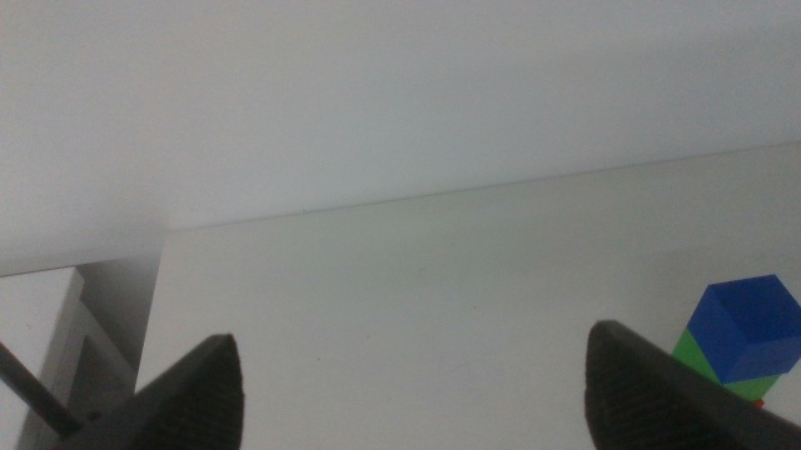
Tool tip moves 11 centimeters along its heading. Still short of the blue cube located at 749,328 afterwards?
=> Yes
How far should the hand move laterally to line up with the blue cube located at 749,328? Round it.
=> Right 23 centimeters
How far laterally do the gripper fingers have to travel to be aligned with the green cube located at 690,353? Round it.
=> Right 22 centimeters
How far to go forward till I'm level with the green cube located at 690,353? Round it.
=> Roughly 27 centimeters
